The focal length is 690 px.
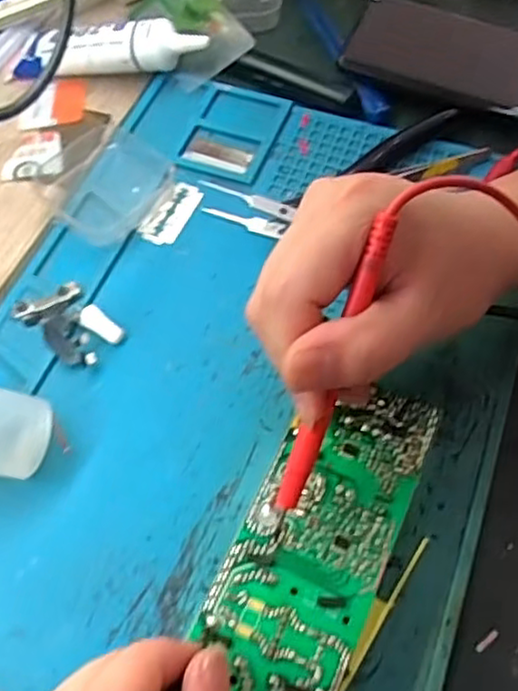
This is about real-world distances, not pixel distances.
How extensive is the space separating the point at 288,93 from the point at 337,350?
248mm

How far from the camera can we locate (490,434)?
0.311 meters

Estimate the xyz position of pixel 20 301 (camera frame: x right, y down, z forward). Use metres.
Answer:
(-0.121, -0.022, 0.350)

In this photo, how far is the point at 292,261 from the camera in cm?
23.0

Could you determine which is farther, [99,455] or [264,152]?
[264,152]

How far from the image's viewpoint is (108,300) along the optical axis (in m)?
0.349

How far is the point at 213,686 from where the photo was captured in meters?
0.198

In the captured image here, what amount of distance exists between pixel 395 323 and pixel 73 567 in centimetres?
16.9

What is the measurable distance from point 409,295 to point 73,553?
0.577ft

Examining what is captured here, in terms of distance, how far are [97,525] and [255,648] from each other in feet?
0.289

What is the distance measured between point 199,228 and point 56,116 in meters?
0.136

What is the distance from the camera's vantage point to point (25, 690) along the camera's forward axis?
26.7 centimetres

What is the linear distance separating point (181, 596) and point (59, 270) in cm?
17.4

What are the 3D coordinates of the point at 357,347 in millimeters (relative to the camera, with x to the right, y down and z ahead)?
(32, 0, 223)

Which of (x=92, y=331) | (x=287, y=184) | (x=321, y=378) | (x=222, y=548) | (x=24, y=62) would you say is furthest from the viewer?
(x=24, y=62)

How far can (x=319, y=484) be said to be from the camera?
0.923 ft

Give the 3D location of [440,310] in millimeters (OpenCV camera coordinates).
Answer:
(64, -13, 242)

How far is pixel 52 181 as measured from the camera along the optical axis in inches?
15.62

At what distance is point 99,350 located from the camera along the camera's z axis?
33.5cm

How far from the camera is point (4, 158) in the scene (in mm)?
411

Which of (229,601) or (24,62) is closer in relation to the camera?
(229,601)

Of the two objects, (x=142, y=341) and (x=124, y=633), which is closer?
(x=124, y=633)

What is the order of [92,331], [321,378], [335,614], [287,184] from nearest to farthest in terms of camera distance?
1. [321,378]
2. [335,614]
3. [92,331]
4. [287,184]
